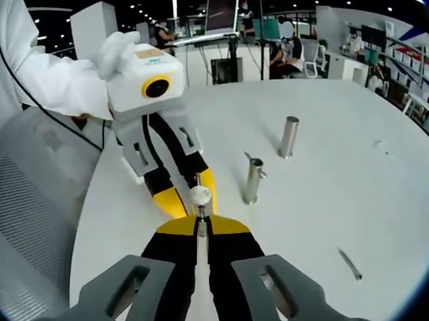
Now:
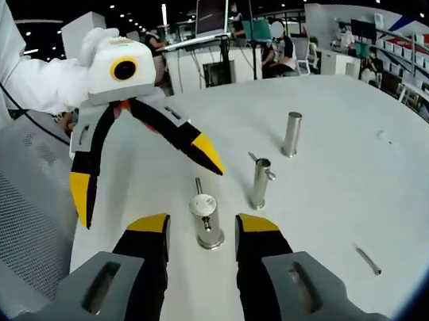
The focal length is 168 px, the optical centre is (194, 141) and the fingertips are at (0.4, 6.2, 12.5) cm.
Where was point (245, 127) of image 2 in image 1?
[246, 127]
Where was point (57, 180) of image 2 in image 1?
[62, 167]
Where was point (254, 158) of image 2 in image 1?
[249, 157]
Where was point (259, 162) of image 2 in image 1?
[253, 162]
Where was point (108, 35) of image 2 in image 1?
[130, 41]
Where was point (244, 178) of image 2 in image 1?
[239, 174]
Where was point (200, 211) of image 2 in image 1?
[197, 200]
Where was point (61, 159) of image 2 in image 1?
[67, 147]
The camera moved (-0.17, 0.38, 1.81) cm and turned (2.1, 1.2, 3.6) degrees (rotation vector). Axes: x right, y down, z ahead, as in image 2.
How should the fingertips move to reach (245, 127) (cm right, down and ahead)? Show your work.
Match in image 1: (246, 127)
Lens distortion: small
Without the rotation = (246, 127) rotated by (-2.1, -1.2, -3.6) degrees = (241, 130)
Parallax in x = 241 - 245 = -4 px, too small to triangulate
Estimated depth ≈ 30.6 cm
Right of the camera ≈ 9.7 cm
Down from the camera ≈ -2.7 cm
Offset = (right, down, depth) - fingertips = (9.7, -2.7, 30.6) - (0.4, 6.2, 12.5) = (9.3, -8.9, 18.1) cm
Between the fingers? no
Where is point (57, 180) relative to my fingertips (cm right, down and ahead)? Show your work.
Match in image 1: (62, 167)
Lens distortion: too large to triangulate
Estimated depth ≈ 19.9 cm
Right of the camera ≈ -22.0 cm
Down from the camera ≈ 6.3 cm
Offset = (right, down, depth) - fingertips = (-22.0, 6.3, 19.9) - (0.4, 6.2, 12.5) = (-22.4, 0.1, 7.4) cm
Between the fingers? no
